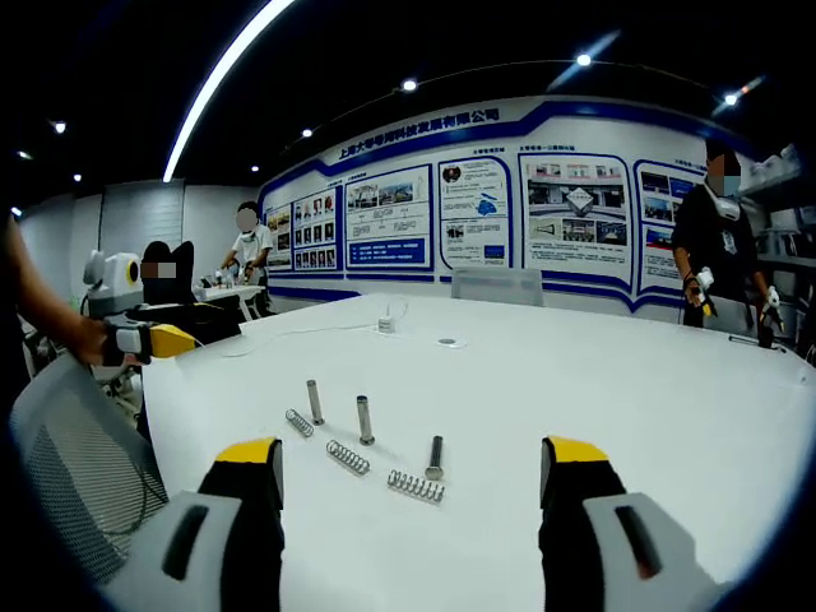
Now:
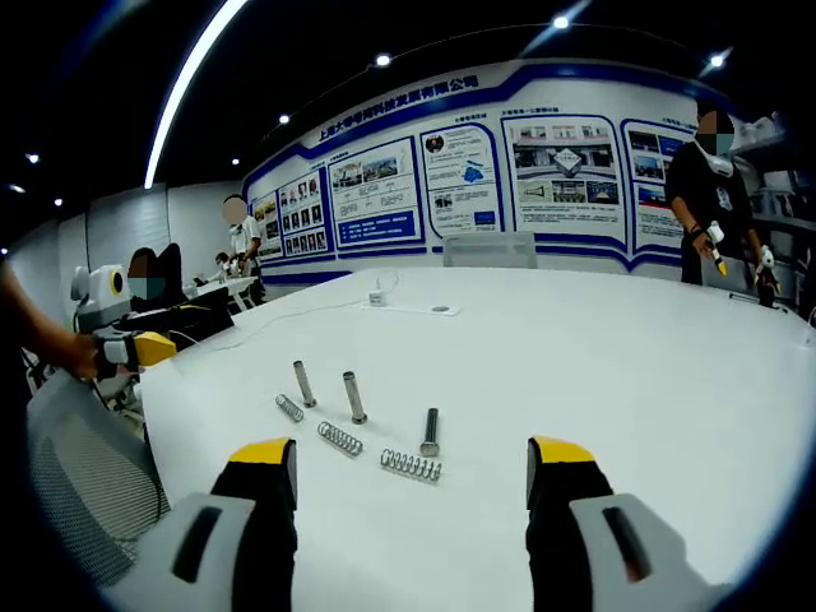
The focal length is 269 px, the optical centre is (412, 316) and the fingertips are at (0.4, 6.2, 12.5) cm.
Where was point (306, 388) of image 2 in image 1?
[317, 406]
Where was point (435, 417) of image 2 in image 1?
[440, 445]
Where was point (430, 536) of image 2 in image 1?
[432, 551]
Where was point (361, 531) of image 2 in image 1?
[366, 544]
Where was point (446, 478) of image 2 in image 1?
[449, 501]
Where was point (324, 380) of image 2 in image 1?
[333, 400]
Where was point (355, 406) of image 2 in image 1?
[364, 428]
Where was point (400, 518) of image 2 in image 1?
[405, 534]
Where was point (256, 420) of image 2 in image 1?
[264, 430]
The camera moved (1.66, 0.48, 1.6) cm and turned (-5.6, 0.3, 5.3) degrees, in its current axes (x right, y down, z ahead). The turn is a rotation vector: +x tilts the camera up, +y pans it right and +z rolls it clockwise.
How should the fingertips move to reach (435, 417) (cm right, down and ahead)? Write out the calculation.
Same point in image 1: (440, 445)
Lens distortion: too large to triangulate
Estimated depth ≈ 24.8 cm
Right of the camera ≈ 2.2 cm
Down from the camera ≈ 9.9 cm
From the fingertips = (right, down, depth) - fingertips = (2.2, 9.9, 24.8) - (0.4, 6.2, 12.5) = (1.8, 3.7, 12.3) cm
Between the fingers? no
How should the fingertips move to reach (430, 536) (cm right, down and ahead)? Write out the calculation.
Same point in image 1: (432, 551)
Lens distortion: too large to triangulate
Estimated depth ≈ 13.7 cm
Right of the camera ≈ 1.2 cm
Down from the camera ≈ 14.9 cm
From the fingertips = (right, down, depth) - fingertips = (1.2, 14.9, 13.7) - (0.4, 6.2, 12.5) = (0.8, 8.7, 1.2) cm
Between the fingers? no
